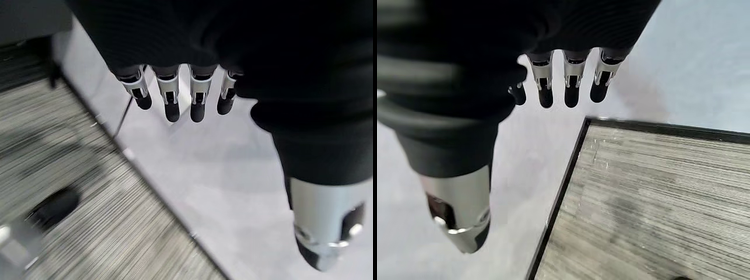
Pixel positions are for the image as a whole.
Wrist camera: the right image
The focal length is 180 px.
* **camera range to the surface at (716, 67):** 342 millimetres.
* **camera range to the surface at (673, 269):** 534 millimetres.
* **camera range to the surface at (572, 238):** 678 millimetres.
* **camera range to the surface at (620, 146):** 725 millimetres.
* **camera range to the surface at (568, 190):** 744 millimetres.
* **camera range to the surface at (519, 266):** 570 millimetres.
